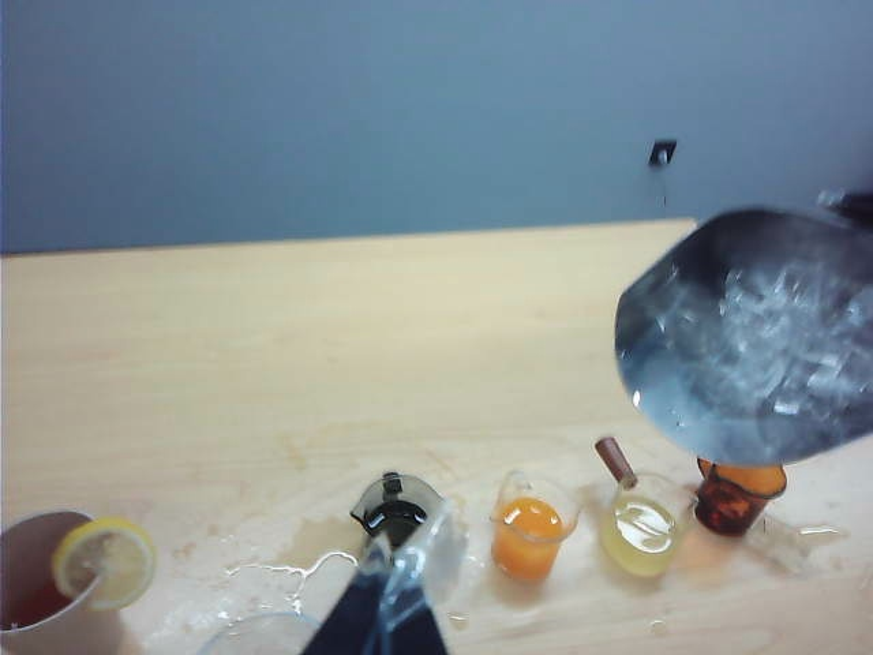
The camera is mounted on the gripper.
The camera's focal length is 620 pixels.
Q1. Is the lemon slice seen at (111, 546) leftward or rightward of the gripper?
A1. Left.

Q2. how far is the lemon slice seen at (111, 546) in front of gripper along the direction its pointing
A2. 0.183 m.

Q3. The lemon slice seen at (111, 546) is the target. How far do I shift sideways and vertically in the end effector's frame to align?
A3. 0.184 m left and 0.200 m down.

